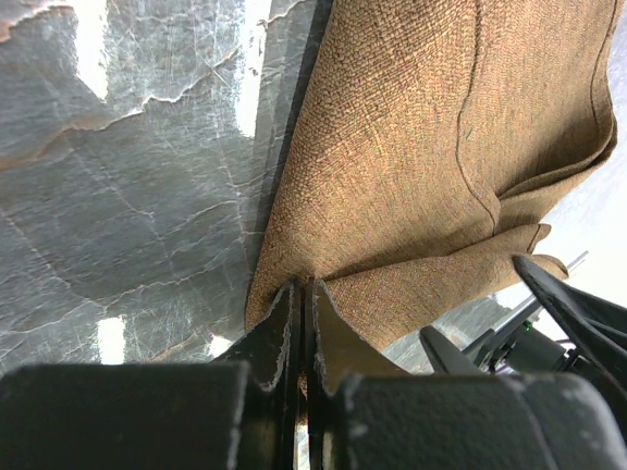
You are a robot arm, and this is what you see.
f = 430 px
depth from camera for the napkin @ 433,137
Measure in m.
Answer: About 0.161 m.
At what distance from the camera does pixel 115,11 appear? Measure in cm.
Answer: About 7.3 cm.
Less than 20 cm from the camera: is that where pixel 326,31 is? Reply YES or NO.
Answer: YES.
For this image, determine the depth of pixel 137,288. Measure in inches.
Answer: About 4.2 in.
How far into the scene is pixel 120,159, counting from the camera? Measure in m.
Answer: About 0.087 m.
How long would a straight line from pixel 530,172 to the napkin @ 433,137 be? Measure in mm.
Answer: About 127 mm.
